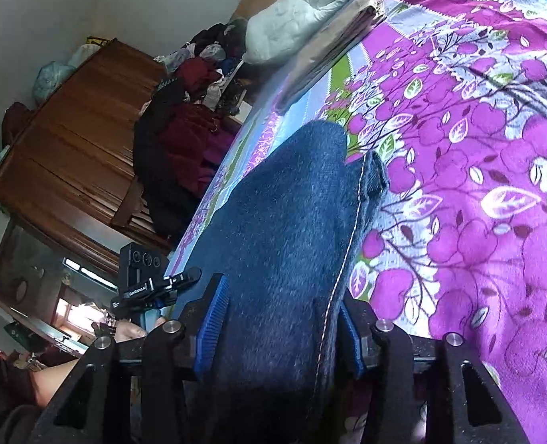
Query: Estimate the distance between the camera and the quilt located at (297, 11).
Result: 0.94m
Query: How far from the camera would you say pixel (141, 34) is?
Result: 1.76m
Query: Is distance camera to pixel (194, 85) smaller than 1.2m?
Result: no
